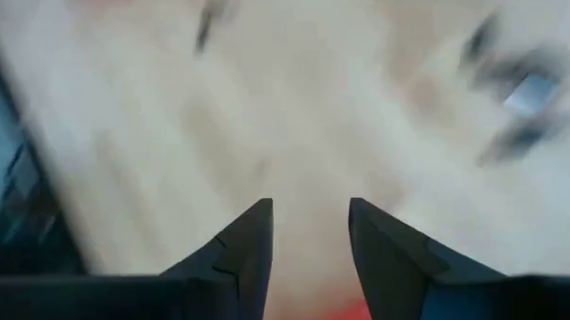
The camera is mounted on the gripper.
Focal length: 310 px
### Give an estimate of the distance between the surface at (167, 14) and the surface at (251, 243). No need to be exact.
It comes to 43 centimetres.

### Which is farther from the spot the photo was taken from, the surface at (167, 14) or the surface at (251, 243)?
It would be the surface at (167, 14).

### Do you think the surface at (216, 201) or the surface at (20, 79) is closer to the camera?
Looks like the surface at (216, 201).

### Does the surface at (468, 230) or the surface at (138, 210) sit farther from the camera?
Probably the surface at (138, 210).

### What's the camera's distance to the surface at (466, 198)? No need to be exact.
It's 32 centimetres away.

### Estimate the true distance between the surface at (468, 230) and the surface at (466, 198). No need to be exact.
About 3 centimetres apart.

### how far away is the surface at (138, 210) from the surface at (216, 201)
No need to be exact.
Approximately 10 centimetres.

